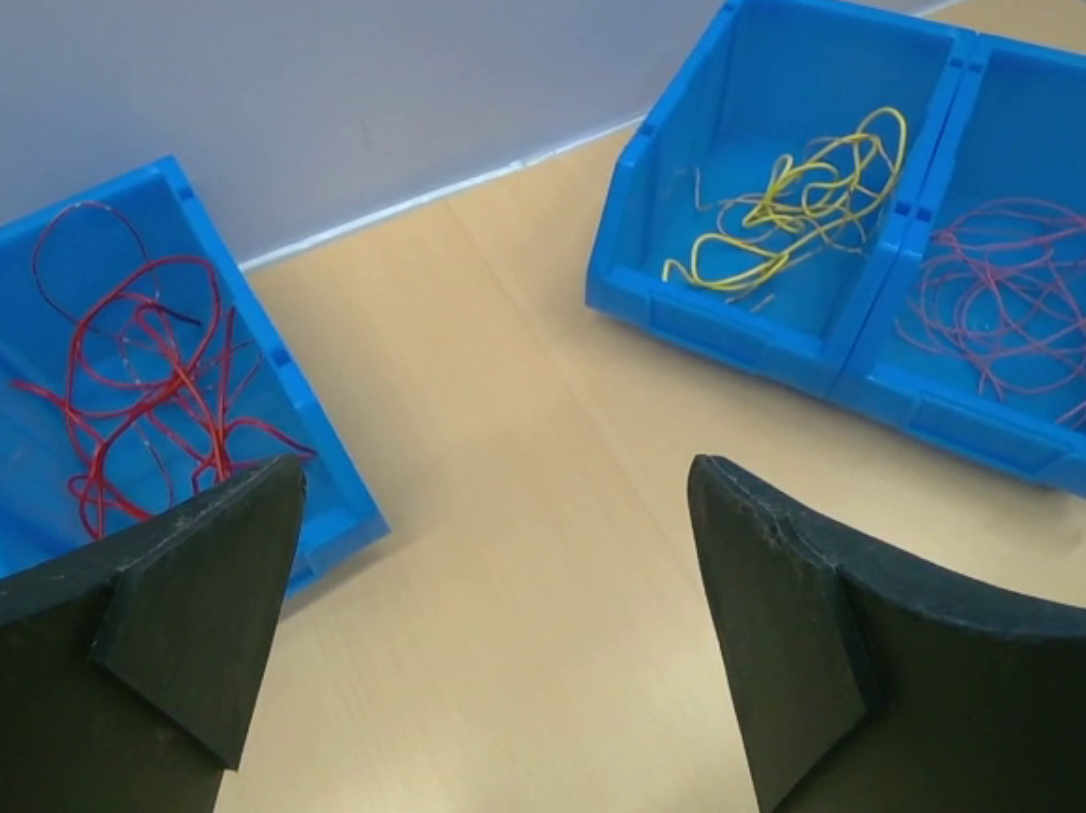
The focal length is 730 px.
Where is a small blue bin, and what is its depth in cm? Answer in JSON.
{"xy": [789, 66], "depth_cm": 50.6}
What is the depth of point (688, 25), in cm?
54.7
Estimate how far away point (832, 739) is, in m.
0.08
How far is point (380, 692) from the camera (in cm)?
36.4
